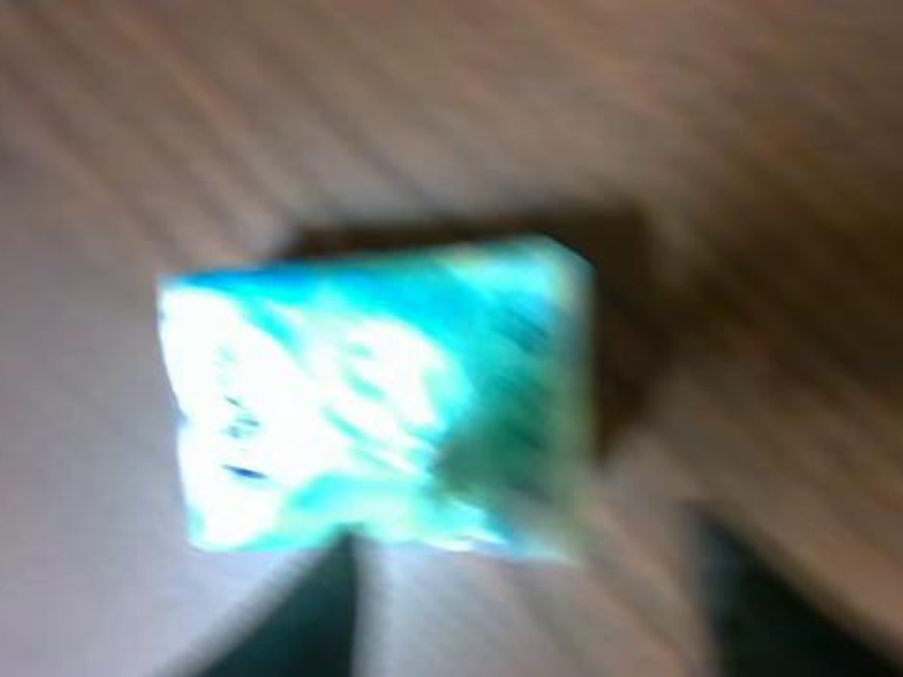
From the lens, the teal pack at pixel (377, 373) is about 102mm away.
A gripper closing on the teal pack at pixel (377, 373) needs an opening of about 50mm.
